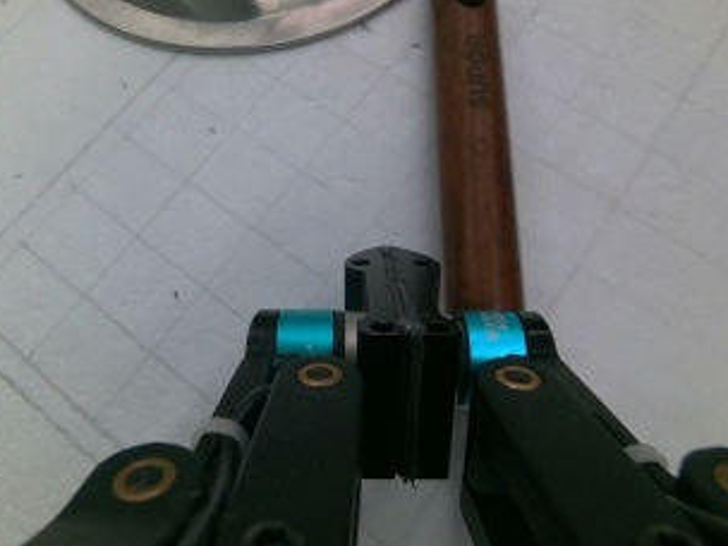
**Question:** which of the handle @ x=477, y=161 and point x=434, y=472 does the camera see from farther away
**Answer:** The handle @ x=477, y=161

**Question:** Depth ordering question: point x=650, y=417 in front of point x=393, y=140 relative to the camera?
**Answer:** Yes

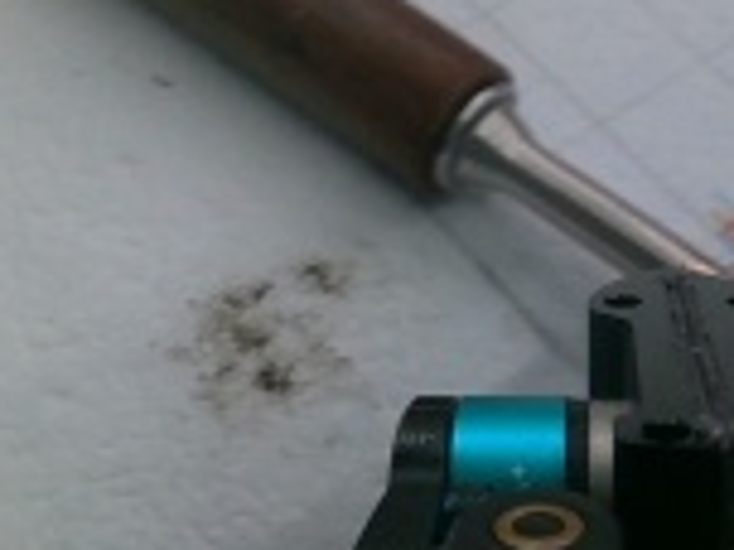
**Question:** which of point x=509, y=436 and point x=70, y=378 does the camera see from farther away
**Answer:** Point x=70, y=378

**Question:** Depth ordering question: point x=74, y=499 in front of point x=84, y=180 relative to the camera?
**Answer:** Yes

